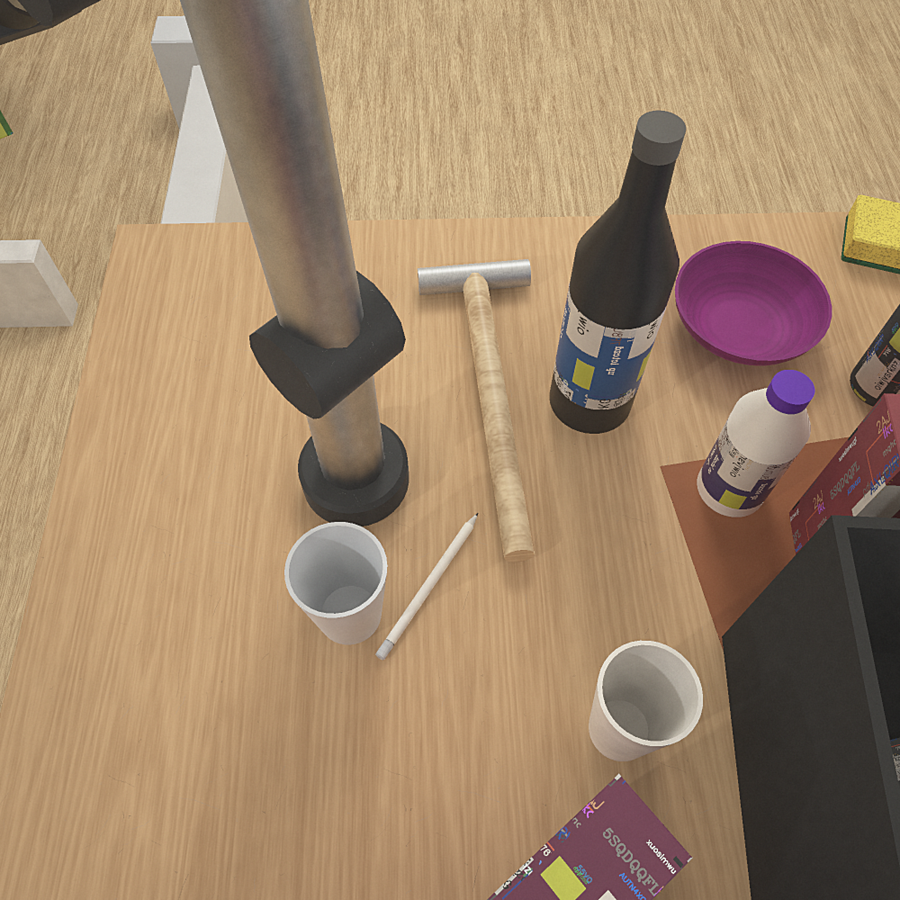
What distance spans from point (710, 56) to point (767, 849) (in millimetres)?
2251

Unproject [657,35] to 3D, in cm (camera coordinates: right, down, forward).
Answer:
(57.7, -115.3, 233.4)

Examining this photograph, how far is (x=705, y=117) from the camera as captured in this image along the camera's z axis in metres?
2.162

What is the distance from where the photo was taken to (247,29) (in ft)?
1.137

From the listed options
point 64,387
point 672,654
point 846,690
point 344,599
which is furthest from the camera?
point 64,387

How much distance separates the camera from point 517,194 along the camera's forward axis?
6.629 ft

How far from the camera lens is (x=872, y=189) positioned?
2030mm

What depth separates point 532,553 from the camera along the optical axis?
680mm

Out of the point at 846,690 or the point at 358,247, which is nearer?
the point at 846,690

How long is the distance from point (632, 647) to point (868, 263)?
53.6 cm

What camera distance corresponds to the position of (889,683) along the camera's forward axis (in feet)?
2.100

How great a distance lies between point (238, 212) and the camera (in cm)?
187.1

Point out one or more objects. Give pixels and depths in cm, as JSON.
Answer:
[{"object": "pen", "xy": [426, 589], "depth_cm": 67.3}, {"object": "hammer", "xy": [491, 385], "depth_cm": 75.2}]

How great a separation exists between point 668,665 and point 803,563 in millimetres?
113

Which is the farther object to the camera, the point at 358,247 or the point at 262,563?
the point at 358,247

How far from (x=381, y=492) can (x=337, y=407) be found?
125 millimetres

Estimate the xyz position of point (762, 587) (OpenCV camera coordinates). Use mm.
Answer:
(254, 112, 682)

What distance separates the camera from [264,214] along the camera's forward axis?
1.427ft
